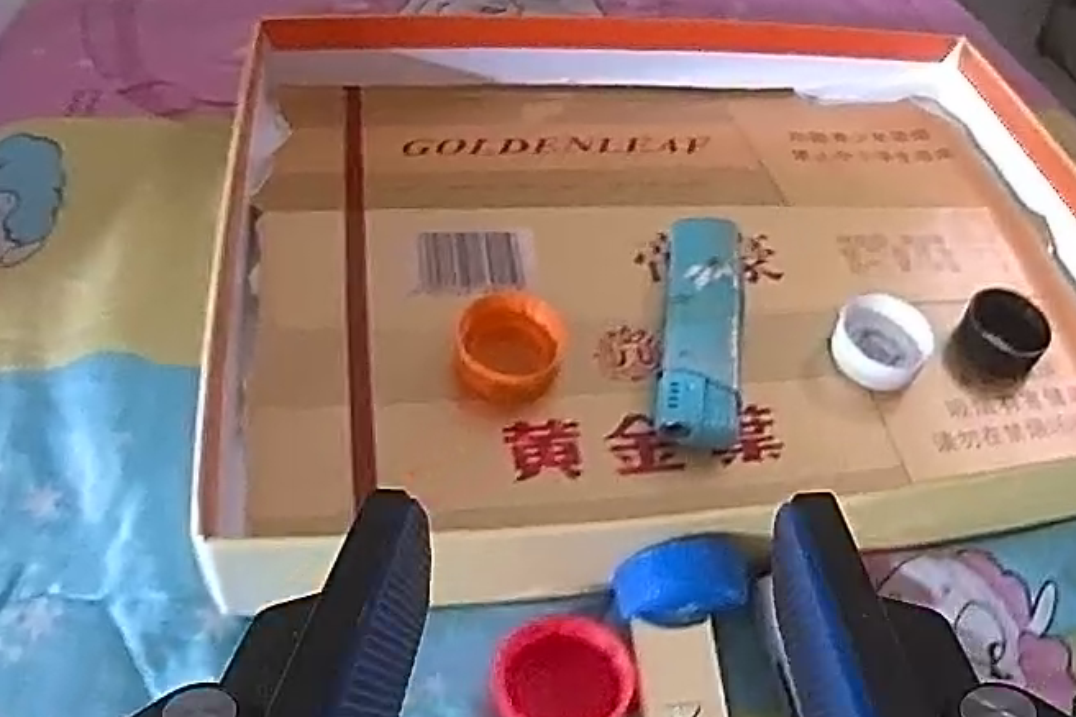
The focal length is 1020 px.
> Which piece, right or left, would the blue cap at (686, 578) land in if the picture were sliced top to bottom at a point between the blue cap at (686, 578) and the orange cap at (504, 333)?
right
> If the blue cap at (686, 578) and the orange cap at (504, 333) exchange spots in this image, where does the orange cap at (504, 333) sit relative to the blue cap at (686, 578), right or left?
right
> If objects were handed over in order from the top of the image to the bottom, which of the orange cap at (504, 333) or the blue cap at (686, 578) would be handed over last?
the blue cap
